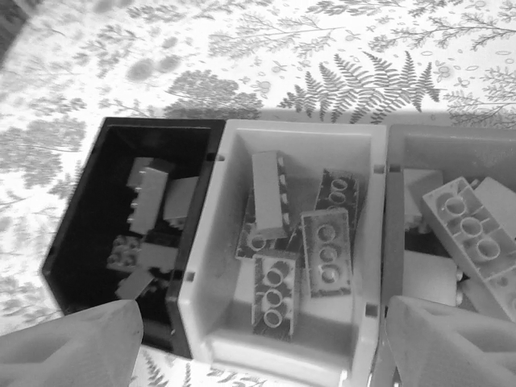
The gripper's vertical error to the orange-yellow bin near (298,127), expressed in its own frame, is 18 mm up.
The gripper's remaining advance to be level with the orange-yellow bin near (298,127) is 160 mm.
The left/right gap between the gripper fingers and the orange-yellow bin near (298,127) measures 28 mm to the right.
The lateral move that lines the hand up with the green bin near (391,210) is 80 mm to the right.
